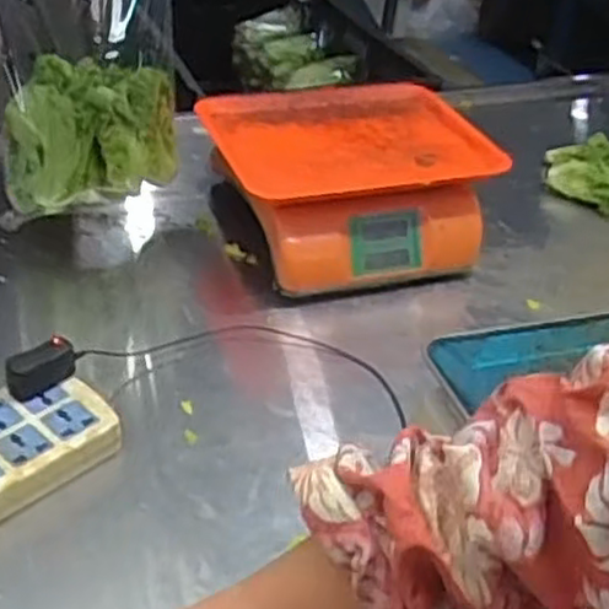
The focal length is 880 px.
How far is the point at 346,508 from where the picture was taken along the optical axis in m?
0.37

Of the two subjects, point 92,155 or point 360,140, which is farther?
point 360,140

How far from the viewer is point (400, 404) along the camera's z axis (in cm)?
78.3

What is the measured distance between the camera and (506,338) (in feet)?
2.28

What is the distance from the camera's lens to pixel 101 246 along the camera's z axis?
961mm

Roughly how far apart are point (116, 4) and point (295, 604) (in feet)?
2.16

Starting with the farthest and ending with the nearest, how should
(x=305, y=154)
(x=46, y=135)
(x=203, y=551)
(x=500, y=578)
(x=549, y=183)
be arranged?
(x=549, y=183), (x=305, y=154), (x=46, y=135), (x=203, y=551), (x=500, y=578)

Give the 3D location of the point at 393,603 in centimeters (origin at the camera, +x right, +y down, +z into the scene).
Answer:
(3.6, 12.0, 35.6)

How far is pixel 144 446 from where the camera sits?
0.72m

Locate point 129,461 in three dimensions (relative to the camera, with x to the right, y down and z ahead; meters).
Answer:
(-0.139, 0.124, 0.704)

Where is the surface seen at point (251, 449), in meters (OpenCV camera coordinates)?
(-0.044, 0.120, 0.730)

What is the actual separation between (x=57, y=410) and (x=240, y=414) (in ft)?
0.50

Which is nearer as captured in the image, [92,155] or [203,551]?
[203,551]

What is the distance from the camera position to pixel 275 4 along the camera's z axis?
67.32 inches

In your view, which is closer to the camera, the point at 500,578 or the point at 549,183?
the point at 500,578

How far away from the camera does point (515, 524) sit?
0.34 m

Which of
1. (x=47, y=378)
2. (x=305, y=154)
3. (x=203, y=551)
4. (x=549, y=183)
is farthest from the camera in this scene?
(x=549, y=183)

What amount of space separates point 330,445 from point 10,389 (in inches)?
10.42

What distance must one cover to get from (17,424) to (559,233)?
666 mm

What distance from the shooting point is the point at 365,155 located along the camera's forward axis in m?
0.93

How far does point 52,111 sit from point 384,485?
23.65 inches

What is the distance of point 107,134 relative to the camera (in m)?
0.85

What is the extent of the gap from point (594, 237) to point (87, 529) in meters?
0.69
